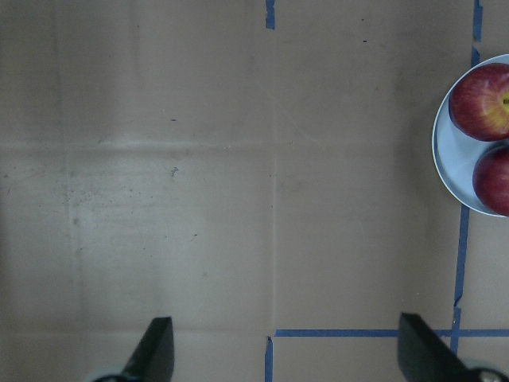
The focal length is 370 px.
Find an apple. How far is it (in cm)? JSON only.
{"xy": [479, 97], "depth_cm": 35.8}
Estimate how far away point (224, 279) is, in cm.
46.3
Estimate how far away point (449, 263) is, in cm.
45.4
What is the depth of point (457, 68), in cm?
41.9
